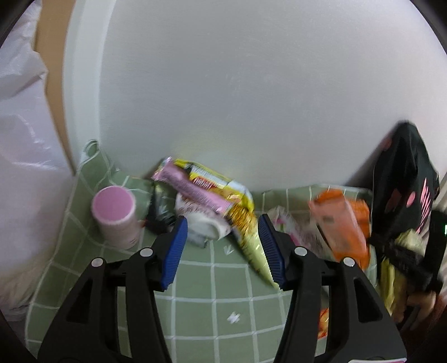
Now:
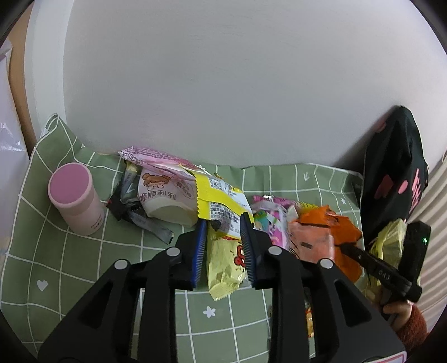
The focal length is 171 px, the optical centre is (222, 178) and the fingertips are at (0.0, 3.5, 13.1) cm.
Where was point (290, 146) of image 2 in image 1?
[304, 170]
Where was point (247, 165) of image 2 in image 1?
[267, 189]
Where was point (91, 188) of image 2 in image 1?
[134, 207]
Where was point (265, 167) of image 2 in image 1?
[283, 190]
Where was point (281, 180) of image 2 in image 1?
[297, 202]
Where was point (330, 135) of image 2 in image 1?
[340, 157]
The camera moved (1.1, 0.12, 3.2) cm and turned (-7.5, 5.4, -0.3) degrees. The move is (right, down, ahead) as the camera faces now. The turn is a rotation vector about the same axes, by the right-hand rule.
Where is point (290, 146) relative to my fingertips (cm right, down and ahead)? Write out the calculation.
Match in image 1: (304, 170)
Lens distortion: small
Without the rotation = (304, 170) rotated by (7.5, -5.4, 0.3) degrees = (286, 148)
Parallax in x = 286 - 290 = -4 px, too small to triangulate
Estimated depth ≈ 25.4 cm
Right of the camera ≈ 10.9 cm
Down from the camera ≈ -5.1 cm
Offset = (right, down, depth) - fingertips = (10.9, -5.1, 25.4) - (0.0, 3.5, 13.1) = (10.9, -8.6, 12.3) cm
Would the fingertips close on that exact spot? no
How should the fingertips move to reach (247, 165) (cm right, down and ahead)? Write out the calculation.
Match in image 1: (267, 189)
Lens distortion: small
Without the rotation = (267, 189) rotated by (7.5, -5.4, 0.3) degrees = (250, 167)
Parallax in x = 250 - 247 = 3 px, too small to triangulate
Estimated depth ≈ 27.6 cm
Right of the camera = (x - centre x) × depth / focal length = (247 - 222) × 27.6 / 171 = 4.0 cm
Down from the camera = (y - centre y) × depth / focal length = (165 - 178) × 27.6 / 171 = -2.1 cm
Offset = (right, down, depth) - fingertips = (4.0, -2.1, 27.6) - (0.0, 3.5, 13.1) = (4.0, -5.6, 14.5) cm
Would the fingertips close on that exact spot? no
